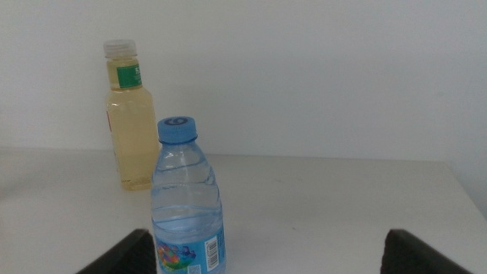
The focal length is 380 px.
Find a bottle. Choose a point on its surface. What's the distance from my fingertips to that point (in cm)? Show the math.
Where the fingertips would meet: at (270, 253), depth ≈ 11.9 cm
Bottle: at (186, 202), depth ≈ 32.2 cm
Forward = object depth − fingertip depth = 32.2 − 11.9 = 20.3 cm
Right of the fingertips ≈ -6.0 cm
Down from the fingertips ≈ 1.1 cm
Straight-line distance = √(forward² + right² + down²) = √(20.3² + (-6.0)² + 1.1²) = 21.2 cm
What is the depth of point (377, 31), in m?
0.557
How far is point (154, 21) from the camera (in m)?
0.602
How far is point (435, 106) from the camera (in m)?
0.587
